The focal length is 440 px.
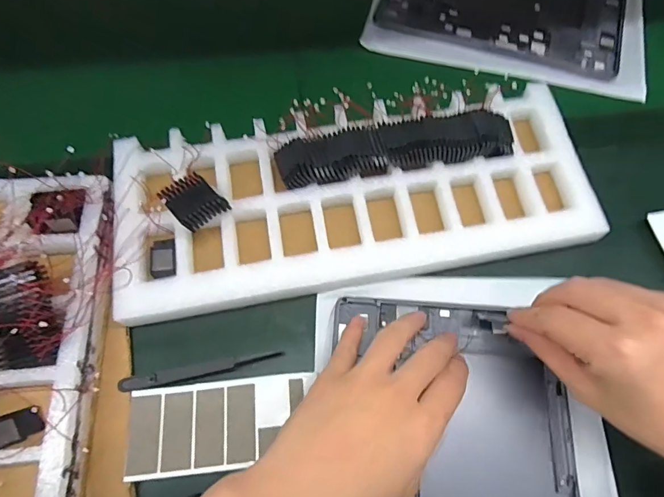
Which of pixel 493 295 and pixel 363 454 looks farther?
pixel 493 295

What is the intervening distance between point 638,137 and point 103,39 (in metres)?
0.635

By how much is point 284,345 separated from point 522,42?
15.33 inches

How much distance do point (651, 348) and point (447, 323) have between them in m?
0.134

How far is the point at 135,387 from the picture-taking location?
12.34 inches

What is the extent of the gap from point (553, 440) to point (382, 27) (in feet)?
1.356

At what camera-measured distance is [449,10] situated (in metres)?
0.476

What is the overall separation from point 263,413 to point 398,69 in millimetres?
345

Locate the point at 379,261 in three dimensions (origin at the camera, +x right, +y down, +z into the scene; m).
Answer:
(0.036, 0.010, 0.335)

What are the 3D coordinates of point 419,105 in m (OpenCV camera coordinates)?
(0.076, -0.123, 0.377)

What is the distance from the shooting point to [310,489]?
21.2 centimetres

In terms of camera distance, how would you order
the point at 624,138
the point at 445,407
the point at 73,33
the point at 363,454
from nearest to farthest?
1. the point at 363,454
2. the point at 445,407
3. the point at 624,138
4. the point at 73,33

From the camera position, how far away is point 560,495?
282 millimetres

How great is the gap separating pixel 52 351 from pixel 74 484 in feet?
0.279

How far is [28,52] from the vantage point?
563mm

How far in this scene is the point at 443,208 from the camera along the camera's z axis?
1.161 ft

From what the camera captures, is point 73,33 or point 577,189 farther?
point 73,33

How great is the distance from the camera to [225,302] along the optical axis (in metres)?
0.320

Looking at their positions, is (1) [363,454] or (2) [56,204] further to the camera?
(2) [56,204]

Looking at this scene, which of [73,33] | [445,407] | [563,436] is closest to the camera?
[445,407]

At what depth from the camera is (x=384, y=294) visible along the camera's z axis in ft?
1.107

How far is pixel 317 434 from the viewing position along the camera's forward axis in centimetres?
22.8

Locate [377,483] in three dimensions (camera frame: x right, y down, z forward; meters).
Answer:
(0.023, 0.119, 0.220)
